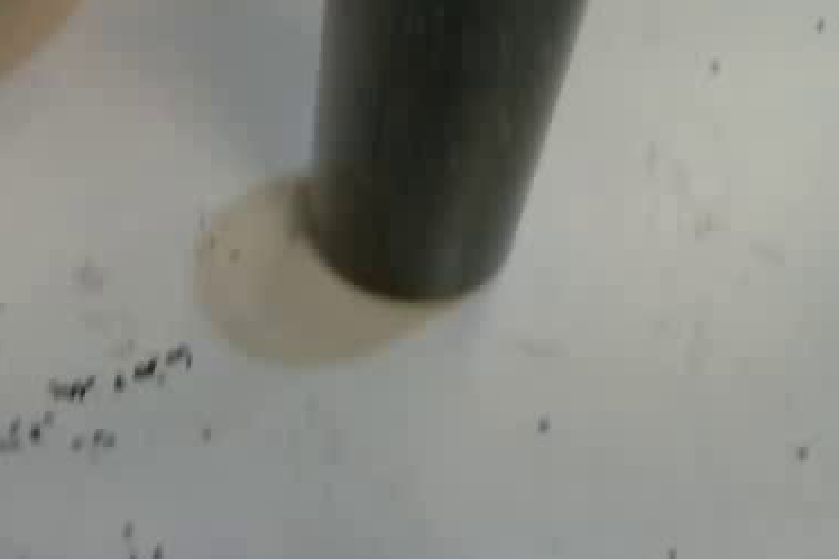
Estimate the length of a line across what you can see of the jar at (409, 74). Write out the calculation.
Actual size ≈ 6.1 cm
Edges: (319, 64), (557, 92)
Size in the image = √((557 - 319)² + (92 - 64)²) = 240 px
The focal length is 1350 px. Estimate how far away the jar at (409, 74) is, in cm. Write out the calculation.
Depth = focal length × actual size / size in the image = 1350 × 6.1 / 240 = 34.3 cm
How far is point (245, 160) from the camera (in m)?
0.42
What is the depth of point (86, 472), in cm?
36.7
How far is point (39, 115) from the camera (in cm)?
42.5
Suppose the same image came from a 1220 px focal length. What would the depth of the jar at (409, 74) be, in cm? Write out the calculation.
Depth = focal length × actual size / size in the image = 1220 × 6.1 / 240 = 31.0 cm
